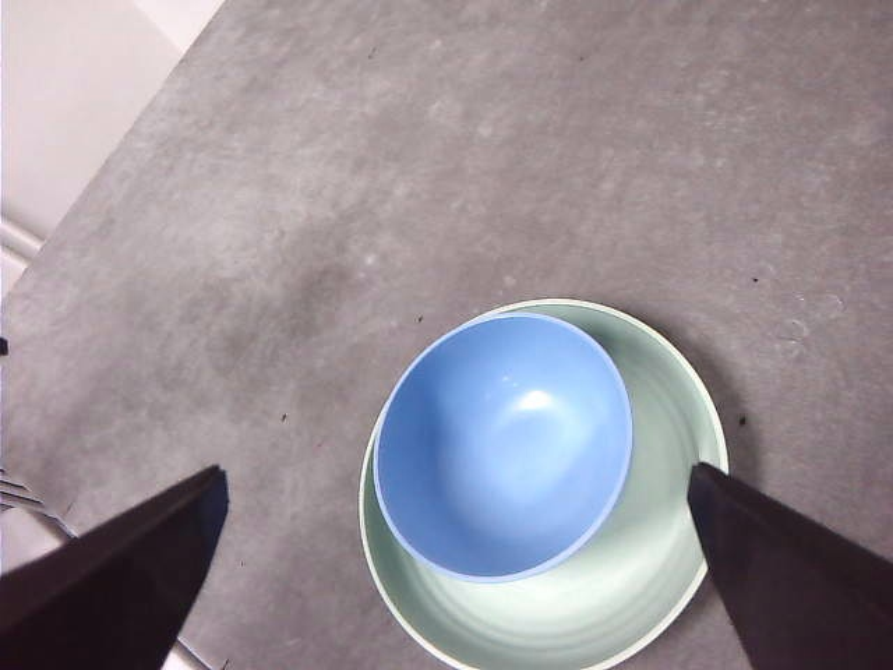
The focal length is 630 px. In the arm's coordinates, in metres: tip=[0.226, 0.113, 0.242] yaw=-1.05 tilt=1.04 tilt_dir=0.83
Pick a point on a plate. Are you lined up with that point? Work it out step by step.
Plate: pixel (657, 560)
Where the gripper would land if lowered vertically: (683, 644)
Error right in the picture ≈ -0.004 m
Error up in the picture ≈ 0.037 m
Picture right, in the arm's axes = (cos(yaw), sin(yaw)) = (cos(-1.05), sin(-1.05)) = (0.498, -0.867)
Picture up, in the arm's axes = (-sin(yaw), cos(yaw)) = (0.867, 0.498)
Move = error right × picture right + error up × picture up = -0.004 × (0.498, -0.867) + 0.037 × (0.867, 0.498) = (0.030, 0.022) m
New position = tip + move = (0.226, 0.113) + (0.030, 0.022) = (0.256, 0.135) m
Distance to move = √(0.030² + 0.022²) = 0.037 m
Lined up (within 0.02 m)? 0.037 ≥ 0.02, so no
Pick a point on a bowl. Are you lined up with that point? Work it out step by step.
Bowl: pixel (503, 443)
Where the gripper would land if lowered vertically: (683, 644)
Error right in the picture ≈ -0.079 m
Error up in the picture ≈ 0.108 m
Picture right, in the arm's axes = (cos(yaw), sin(yaw)) = (cos(-1.05), sin(-1.05)) = (0.498, -0.867)
Picture up, in the arm's axes = (-sin(yaw), cos(yaw)) = (0.867, 0.498)
Move = error right × picture right + error up × picture up = -0.079 × (0.498, -0.867) + 0.108 × (0.867, 0.498) = (0.054, 0.122) m
New position = tip + move = (0.226, 0.113) + (0.054, 0.122) = (0.280, 0.235) m
Distance to move = √(0.054² + 0.122²) = 0.133 m
Lined up (within 0.02 m)? 0.133 ≥ 0.02, so no
